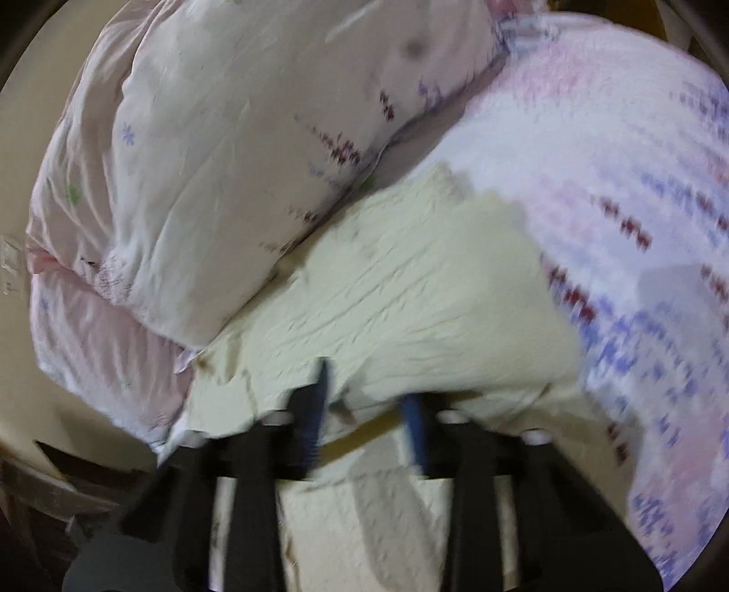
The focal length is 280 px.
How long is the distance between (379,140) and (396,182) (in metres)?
0.040

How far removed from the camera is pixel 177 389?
364 mm

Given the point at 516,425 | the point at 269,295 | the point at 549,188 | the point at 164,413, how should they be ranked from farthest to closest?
1. the point at 164,413
2. the point at 269,295
3. the point at 549,188
4. the point at 516,425

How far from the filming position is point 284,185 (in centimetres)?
19.0

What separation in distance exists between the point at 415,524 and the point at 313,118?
244 millimetres

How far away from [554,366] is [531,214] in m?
0.085

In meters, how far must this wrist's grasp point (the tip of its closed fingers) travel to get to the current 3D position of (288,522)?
0.138

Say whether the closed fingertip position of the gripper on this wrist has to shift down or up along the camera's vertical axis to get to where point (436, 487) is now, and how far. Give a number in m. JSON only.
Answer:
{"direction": "down", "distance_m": 0.050}

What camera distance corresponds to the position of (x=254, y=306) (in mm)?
277

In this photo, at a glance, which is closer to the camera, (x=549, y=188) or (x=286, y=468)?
(x=286, y=468)

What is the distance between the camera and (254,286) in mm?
262

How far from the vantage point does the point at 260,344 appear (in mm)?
252

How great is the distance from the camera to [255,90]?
0.423 ft

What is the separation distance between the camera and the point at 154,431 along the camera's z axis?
1.354 feet

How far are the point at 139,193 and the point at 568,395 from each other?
298 millimetres

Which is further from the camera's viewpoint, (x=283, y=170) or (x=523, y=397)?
(x=283, y=170)

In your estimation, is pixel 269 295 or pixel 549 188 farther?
pixel 269 295

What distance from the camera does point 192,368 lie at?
0.372 metres

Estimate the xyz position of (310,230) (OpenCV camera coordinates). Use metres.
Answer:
(-0.048, -0.062, 0.249)

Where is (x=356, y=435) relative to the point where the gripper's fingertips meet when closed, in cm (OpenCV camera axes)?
(-0.4, 4.1, 1.5)

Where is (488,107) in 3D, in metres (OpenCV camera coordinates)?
(0.102, -0.155, 0.172)

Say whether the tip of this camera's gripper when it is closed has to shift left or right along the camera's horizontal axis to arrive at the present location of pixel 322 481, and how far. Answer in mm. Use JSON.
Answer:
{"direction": "left", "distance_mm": 26}

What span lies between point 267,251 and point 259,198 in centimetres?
5.6

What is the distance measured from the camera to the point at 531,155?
0.135m

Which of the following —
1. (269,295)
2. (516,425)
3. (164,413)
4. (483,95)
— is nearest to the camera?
(516,425)

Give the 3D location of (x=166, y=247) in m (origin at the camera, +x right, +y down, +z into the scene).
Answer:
(-0.168, -0.043, 0.194)

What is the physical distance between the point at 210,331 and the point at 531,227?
0.322m
